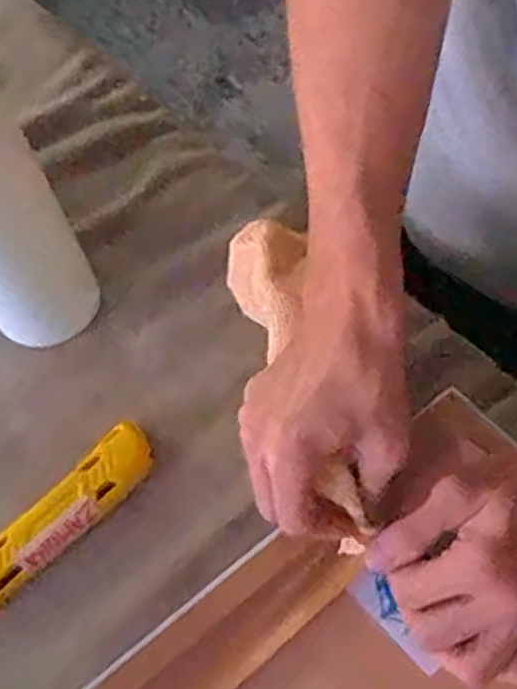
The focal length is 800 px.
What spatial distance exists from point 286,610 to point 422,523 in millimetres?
86

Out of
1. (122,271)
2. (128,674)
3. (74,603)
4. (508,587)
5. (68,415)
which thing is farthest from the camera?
(122,271)

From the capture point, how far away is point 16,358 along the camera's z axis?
51.9 centimetres

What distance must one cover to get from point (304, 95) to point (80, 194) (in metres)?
0.233

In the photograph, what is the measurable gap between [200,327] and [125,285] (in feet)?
0.206

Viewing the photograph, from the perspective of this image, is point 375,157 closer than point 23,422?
Yes

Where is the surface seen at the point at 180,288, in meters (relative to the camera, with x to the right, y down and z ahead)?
(-0.051, -0.036, 0.534)

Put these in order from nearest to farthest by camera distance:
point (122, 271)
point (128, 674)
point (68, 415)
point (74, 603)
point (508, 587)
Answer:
point (508, 587), point (128, 674), point (74, 603), point (68, 415), point (122, 271)

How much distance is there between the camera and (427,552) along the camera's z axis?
0.371 metres

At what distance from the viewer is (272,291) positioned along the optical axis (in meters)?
0.416

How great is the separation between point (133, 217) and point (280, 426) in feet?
0.821

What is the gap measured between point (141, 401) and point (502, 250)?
24.1 cm

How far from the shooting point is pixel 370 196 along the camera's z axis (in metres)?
0.373

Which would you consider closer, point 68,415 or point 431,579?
point 431,579

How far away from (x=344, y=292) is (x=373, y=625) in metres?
0.169

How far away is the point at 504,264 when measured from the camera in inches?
19.55

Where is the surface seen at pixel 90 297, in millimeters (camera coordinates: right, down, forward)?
(-110, -30, 532)

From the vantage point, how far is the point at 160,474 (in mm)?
465

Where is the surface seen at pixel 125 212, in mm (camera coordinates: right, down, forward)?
(-92, -91, 567)

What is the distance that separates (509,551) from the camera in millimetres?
357

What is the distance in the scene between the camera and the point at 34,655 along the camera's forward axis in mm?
415

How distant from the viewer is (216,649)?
0.393 meters

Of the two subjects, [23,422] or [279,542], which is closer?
[279,542]
